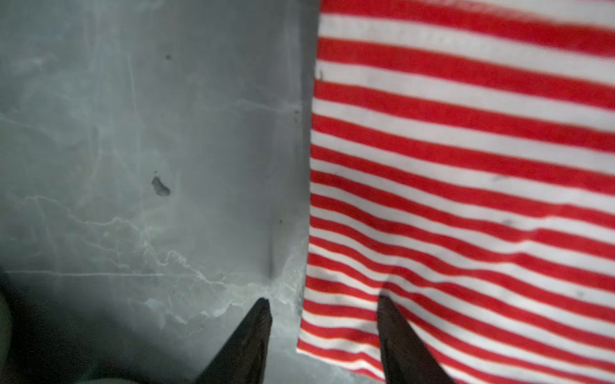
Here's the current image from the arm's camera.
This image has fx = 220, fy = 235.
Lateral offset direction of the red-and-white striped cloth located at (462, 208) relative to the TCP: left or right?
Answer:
right
